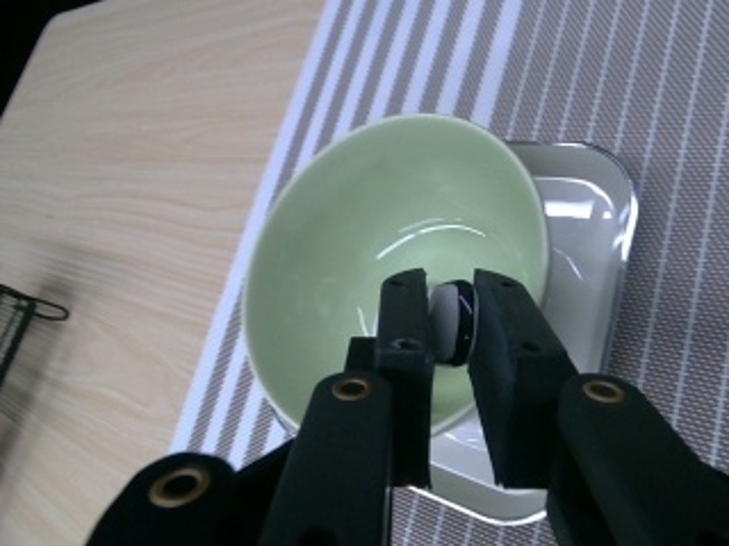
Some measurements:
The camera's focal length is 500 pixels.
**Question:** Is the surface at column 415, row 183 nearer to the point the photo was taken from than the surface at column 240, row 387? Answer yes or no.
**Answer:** yes

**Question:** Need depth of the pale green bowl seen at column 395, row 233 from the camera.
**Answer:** about 22.5 centimetres

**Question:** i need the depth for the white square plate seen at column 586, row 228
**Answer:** about 20.0 centimetres

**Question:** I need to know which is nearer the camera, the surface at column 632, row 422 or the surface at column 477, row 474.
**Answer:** the surface at column 632, row 422

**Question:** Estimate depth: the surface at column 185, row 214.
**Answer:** about 36.4 centimetres

